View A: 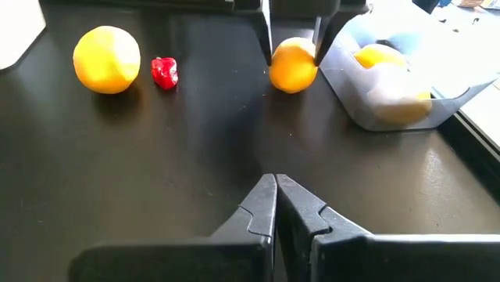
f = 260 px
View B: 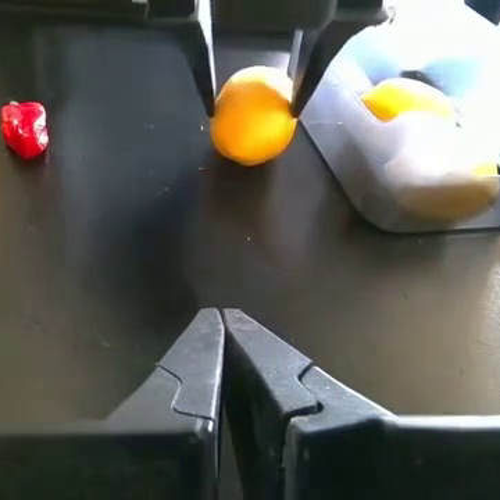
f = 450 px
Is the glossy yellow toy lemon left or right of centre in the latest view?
right
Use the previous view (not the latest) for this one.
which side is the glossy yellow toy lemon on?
right
